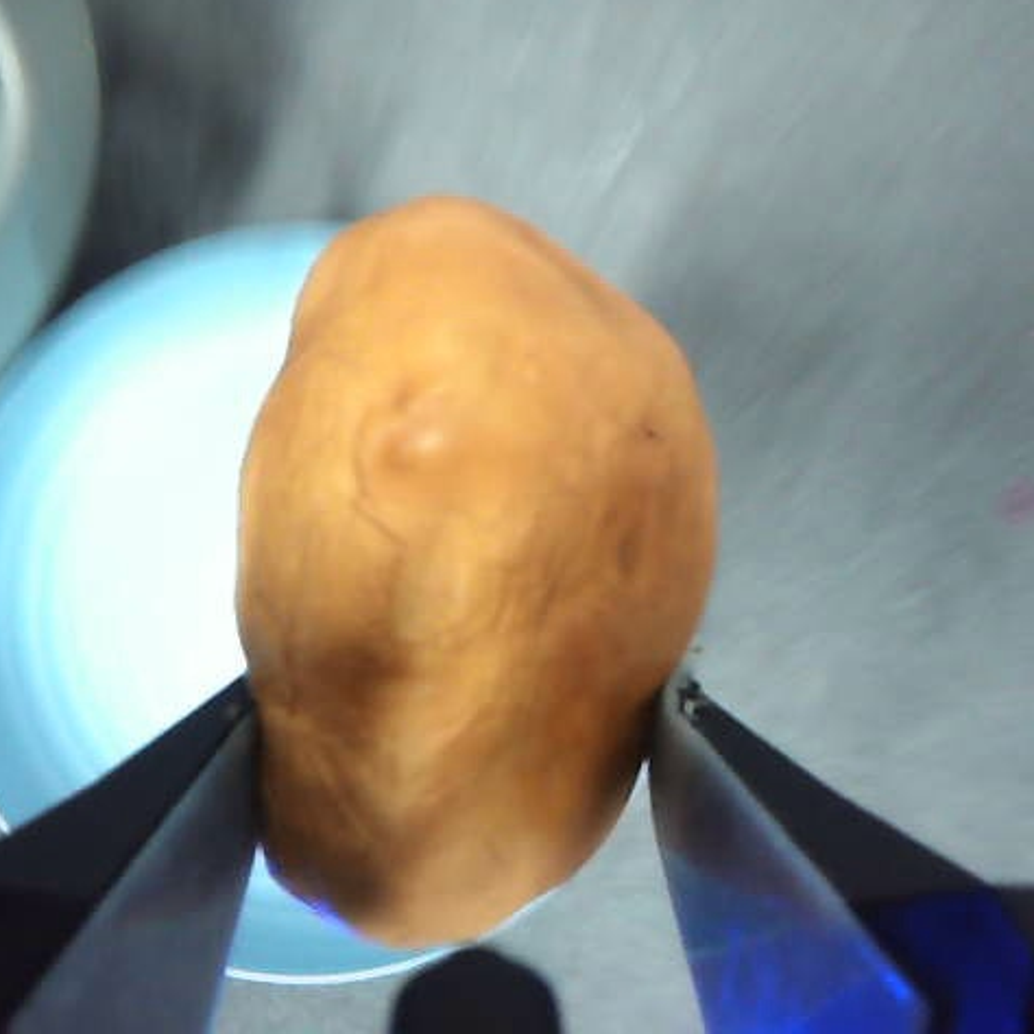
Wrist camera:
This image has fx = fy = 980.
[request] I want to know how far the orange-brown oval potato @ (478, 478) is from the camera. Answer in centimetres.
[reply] 9.5 cm.
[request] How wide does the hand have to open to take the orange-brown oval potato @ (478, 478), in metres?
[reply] 0.056 m.
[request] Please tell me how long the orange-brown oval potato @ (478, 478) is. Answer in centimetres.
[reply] 8.0 cm.
